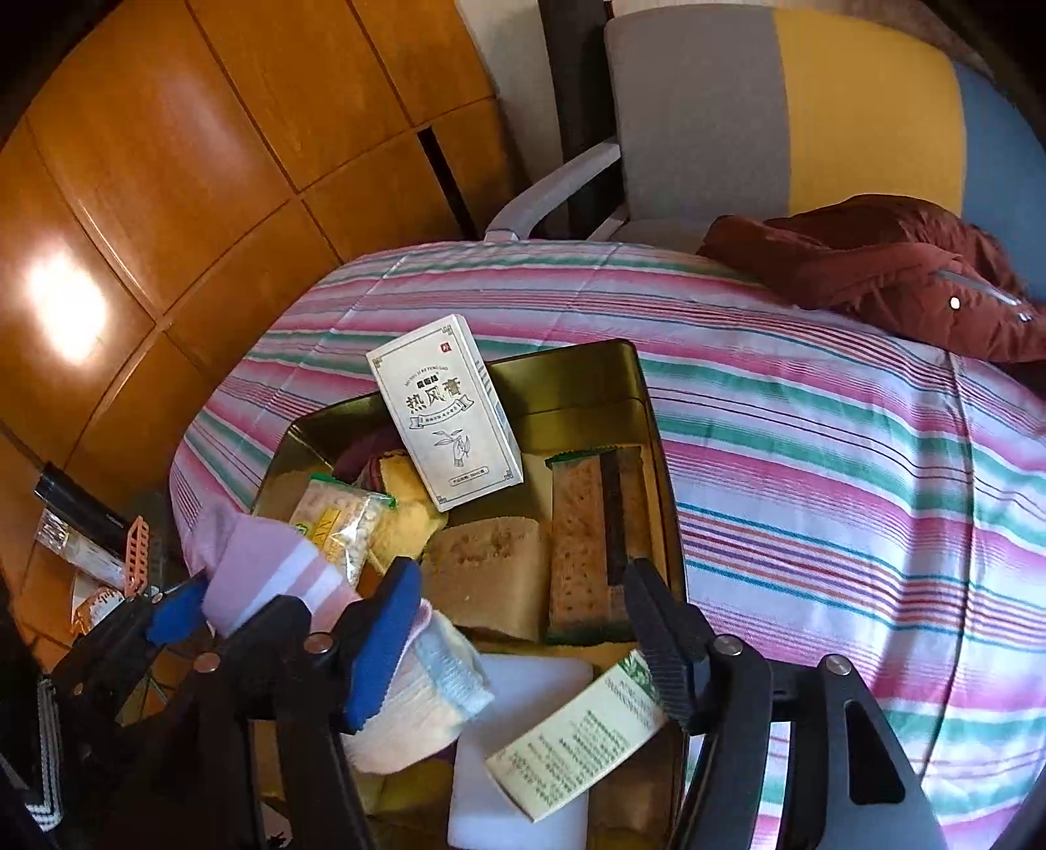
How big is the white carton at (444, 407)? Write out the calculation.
Actual span ≈ 9.3 cm
Opposite edges: (413, 331), (482, 496)
Span in the image = √((482 - 413)² + (496 - 331)²) = 179 px
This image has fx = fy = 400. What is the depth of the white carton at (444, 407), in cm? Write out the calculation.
Depth = focal length · actual span / span in the image = 400 · 9.3 / 179 = 20.8 cm
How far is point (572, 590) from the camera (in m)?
0.18
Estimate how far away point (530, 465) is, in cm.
24.7
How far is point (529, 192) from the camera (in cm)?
58.4
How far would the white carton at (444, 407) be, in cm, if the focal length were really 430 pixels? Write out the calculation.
Depth = focal length · actual span / span in the image = 430 · 9.3 / 179 = 22.3 cm
